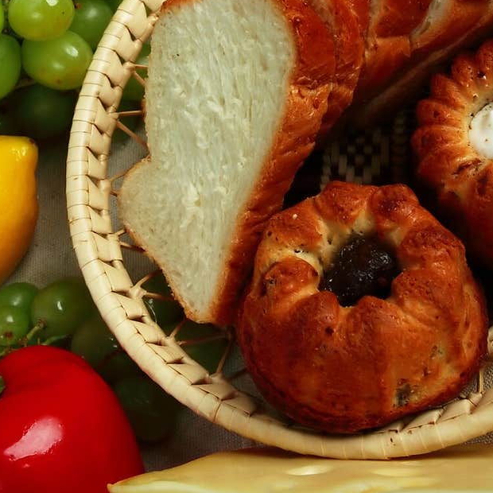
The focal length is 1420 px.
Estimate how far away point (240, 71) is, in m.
0.514
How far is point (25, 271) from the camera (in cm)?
59.5
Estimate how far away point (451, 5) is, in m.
0.513
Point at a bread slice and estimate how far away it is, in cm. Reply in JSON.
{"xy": [226, 130], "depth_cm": 51.7}
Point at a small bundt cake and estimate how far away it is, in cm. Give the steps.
Pixel: (359, 311)
Edge pixels: (306, 424), (413, 193)
Size in pixels = sqrt((413 - 306)^2 + (424 - 193)^2) = 255 px
Real size ≈ 8.4 cm
Distance = focal length * real size / size in pixels = 1420 * 8.4 / 255 = 46.8 cm
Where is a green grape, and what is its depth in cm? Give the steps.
Pixel: (57, 61)
Edge pixels: (22, 62), (90, 60)
Size in pixels = sqrt((90 - 22)^2 + (62 - 60)^2) = 68 px
Real size ≈ 2.7 cm
Distance = focal length * real size / size in pixels = 1420 * 2.7 / 68 = 56.4 cm
